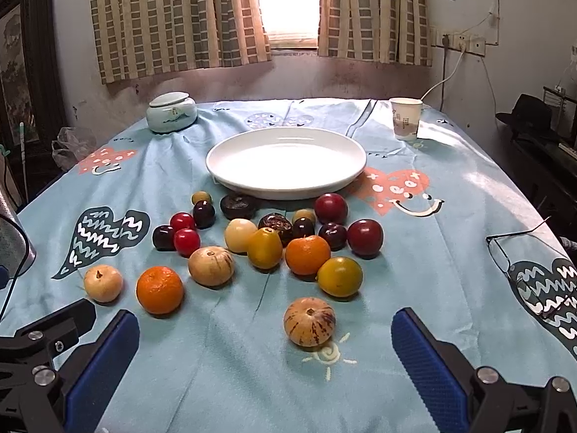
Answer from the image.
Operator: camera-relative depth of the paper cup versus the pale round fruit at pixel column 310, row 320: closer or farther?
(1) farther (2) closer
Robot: (1)
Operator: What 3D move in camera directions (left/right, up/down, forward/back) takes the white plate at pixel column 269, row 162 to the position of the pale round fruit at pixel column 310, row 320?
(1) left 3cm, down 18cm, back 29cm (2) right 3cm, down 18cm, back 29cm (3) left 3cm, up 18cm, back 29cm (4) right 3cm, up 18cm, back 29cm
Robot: (2)
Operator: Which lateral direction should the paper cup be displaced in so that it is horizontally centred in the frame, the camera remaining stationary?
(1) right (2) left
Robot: (2)
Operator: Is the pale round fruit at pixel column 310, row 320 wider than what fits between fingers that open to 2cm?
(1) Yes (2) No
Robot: (1)
